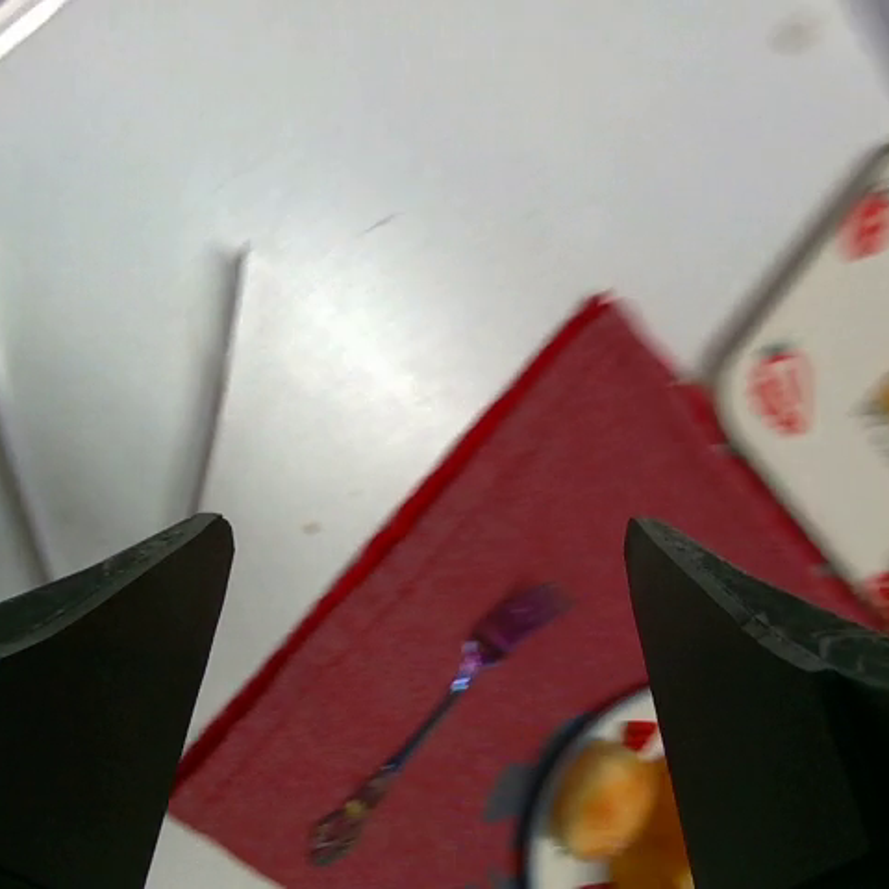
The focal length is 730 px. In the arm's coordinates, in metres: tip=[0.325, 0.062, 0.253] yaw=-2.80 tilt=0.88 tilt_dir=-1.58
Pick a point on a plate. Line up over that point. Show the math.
Plate: at (632, 723)
Spot straight below the gripper: (262, 450)
Offset right in the picture ≈ 0.223 m
Offset up in the picture ≈ -0.178 m
Picture right, in the arm's axes = (cos(yaw), sin(yaw)) = (cos(-2.80), sin(-2.80)) = (-0.942, -0.335)
Picture up, in the arm's axes = (-sin(yaw), cos(yaw)) = (0.335, -0.942)
Move = offset right × picture right + offset up × picture up = 0.223 × (-0.942, -0.335) + (-0.178) × (0.335, -0.942) = (-0.270, 0.093) m
Target = tip + move = (0.325, 0.062) + (-0.270, 0.093) = (0.055, 0.155) m
Length of the move = √((-0.270)² + 0.093²) = 0.286 m
Lined up before moving (within 0.02 m)? 0.286 ≥ 0.02, so no
